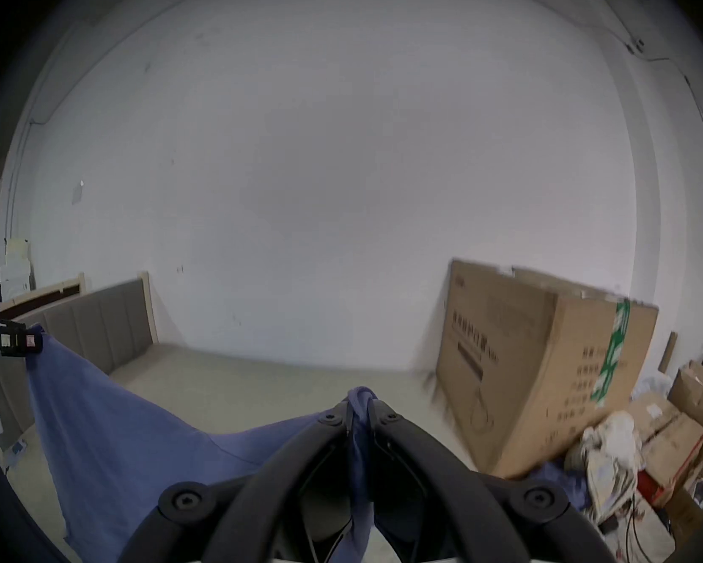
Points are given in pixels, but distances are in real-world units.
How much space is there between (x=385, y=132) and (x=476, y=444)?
3.767 ft

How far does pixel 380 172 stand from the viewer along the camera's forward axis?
0.898 metres

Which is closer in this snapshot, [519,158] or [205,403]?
[205,403]

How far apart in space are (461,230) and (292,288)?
0.750 metres

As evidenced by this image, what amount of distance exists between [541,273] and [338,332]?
96.8 cm

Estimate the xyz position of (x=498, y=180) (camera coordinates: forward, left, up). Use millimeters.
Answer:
(860, -629, 454)

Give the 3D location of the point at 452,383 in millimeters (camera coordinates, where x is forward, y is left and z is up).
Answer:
(789, -375, -377)

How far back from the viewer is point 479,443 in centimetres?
49.7

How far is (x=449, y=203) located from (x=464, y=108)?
47.3cm

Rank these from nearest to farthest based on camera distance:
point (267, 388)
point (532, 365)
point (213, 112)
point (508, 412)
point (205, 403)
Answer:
point (532, 365)
point (508, 412)
point (205, 403)
point (267, 388)
point (213, 112)

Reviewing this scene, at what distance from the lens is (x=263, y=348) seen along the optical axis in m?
1.047

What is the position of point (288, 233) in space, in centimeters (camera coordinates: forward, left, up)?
(96.2, 26.1, 20.1)

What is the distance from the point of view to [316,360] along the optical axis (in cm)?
104.1

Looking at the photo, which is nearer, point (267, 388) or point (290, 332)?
point (267, 388)

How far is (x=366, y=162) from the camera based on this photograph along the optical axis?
0.895m

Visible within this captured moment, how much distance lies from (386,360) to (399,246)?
0.500 m

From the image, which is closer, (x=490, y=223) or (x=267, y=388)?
(x=267, y=388)

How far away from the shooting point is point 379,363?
40.50 inches

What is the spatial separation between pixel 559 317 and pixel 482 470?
1.476 feet

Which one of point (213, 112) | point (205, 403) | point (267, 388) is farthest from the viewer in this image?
point (213, 112)

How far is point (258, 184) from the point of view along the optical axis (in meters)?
0.934

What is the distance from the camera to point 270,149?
905 mm

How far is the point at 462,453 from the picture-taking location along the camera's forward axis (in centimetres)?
51.9
